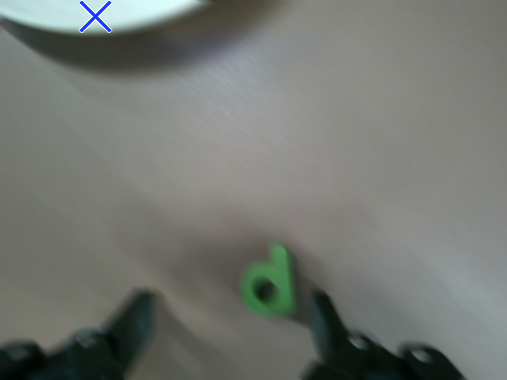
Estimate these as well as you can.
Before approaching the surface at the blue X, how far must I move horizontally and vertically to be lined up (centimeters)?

left: 6.1 centimeters, up: 14.0 centimeters

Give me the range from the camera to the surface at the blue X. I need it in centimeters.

13.5 centimeters

